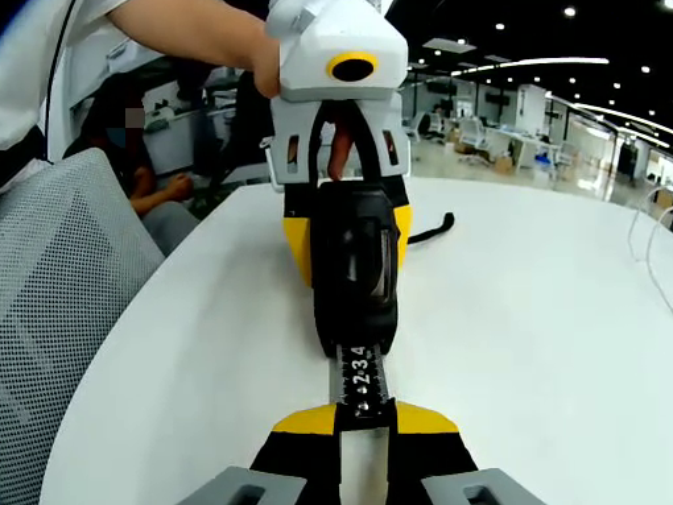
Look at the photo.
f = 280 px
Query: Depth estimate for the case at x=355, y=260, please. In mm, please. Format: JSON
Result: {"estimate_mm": 129}
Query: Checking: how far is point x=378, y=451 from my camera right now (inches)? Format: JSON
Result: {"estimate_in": 4.0}
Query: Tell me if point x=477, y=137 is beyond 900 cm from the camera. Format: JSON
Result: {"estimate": false}
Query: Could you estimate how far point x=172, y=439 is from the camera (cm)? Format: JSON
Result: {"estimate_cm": 10.1}
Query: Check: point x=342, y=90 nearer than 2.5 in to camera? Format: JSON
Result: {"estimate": false}
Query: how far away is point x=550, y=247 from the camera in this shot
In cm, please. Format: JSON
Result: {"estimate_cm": 25.2}
